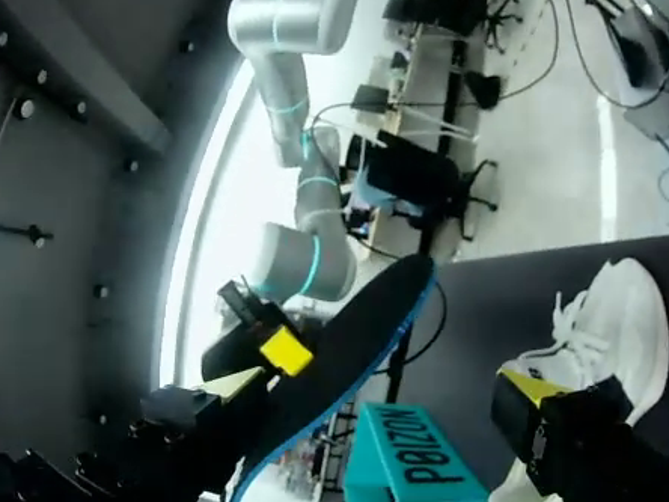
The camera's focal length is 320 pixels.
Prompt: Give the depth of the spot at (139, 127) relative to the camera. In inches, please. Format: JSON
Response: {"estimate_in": 88.3}

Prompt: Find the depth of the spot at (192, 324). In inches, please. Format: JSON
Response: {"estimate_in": 127.5}

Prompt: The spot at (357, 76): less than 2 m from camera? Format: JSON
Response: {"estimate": false}

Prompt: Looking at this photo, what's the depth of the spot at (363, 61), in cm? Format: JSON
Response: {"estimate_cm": 346.2}

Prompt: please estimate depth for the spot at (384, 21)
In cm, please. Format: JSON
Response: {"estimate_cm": 350.3}

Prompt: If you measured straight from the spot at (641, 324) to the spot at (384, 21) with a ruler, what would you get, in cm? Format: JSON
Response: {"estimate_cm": 463.3}

